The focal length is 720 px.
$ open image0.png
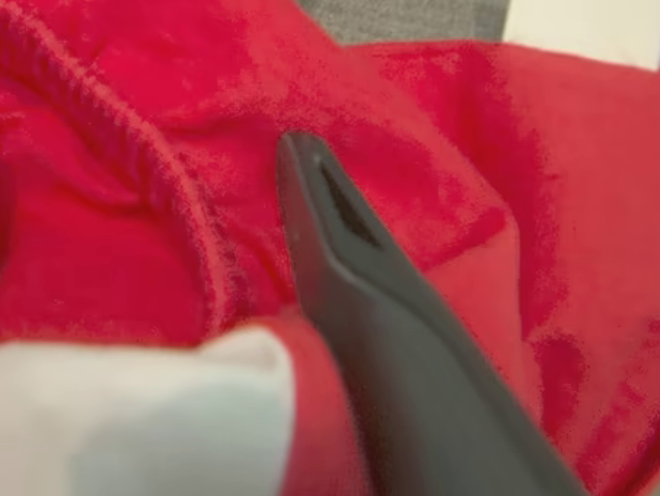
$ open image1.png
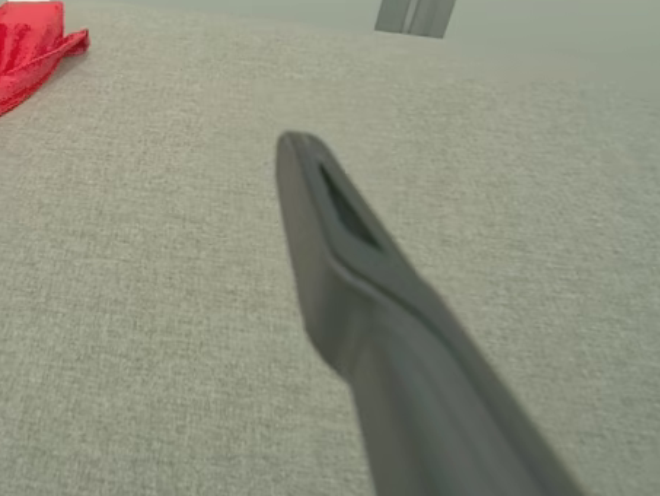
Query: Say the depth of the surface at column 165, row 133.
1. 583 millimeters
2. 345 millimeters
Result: 2
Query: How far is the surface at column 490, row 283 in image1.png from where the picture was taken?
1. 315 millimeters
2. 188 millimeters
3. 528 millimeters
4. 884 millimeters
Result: 1
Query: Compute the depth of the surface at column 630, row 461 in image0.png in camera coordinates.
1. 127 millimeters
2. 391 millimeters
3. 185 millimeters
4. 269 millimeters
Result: 1
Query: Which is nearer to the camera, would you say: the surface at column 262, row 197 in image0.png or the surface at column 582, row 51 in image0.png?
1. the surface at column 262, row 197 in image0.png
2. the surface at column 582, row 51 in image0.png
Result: 1
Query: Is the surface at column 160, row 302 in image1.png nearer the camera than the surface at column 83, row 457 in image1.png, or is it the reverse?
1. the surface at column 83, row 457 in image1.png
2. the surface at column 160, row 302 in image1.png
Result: 1
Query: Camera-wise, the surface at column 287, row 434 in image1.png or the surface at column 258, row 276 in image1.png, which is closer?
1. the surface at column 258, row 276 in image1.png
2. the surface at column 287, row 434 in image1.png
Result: 2
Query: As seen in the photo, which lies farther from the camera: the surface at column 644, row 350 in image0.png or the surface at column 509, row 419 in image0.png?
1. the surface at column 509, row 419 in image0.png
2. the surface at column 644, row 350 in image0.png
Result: 2
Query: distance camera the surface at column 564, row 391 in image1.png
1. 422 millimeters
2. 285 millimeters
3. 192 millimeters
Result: 2
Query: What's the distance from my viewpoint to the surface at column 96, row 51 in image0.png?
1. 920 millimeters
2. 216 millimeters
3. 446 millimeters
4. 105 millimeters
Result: 4
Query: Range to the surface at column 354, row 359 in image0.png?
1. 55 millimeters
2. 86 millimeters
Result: 2
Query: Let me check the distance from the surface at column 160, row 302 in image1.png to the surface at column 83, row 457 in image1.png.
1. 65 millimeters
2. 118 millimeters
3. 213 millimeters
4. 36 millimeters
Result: 1
